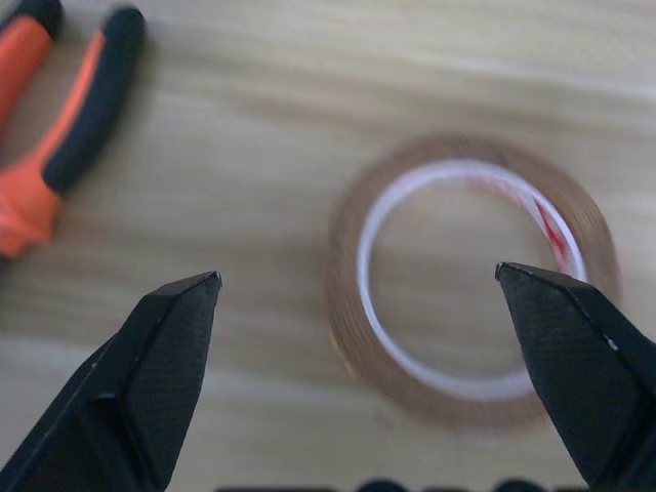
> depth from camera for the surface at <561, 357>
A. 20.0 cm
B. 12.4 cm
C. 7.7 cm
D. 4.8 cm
C
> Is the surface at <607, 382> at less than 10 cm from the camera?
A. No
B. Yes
B
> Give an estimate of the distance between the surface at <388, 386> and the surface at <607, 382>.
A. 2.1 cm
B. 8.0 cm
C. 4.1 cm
B
